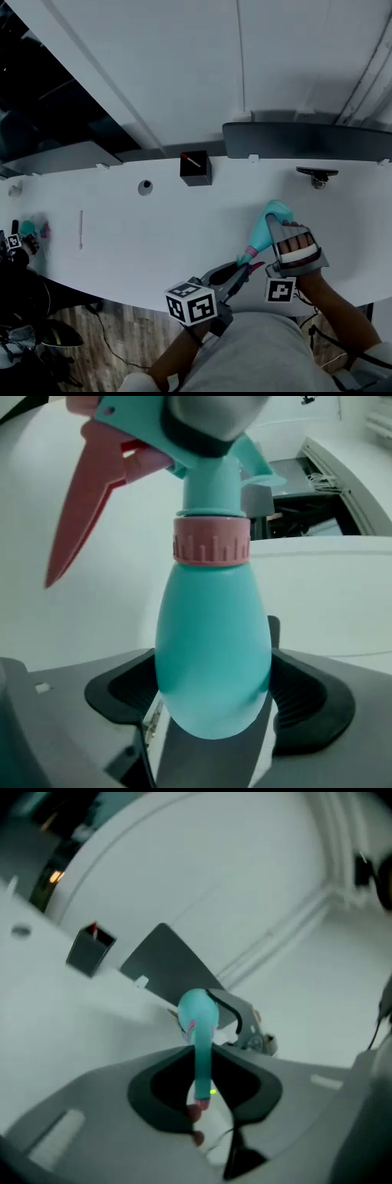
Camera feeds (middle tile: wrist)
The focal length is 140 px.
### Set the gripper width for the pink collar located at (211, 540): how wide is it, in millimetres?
That'd be about 22 millimetres.

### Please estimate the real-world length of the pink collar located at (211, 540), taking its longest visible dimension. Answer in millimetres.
My estimate is 38 millimetres.

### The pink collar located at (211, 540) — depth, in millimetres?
The camera is 60 millimetres from the pink collar located at (211, 540).

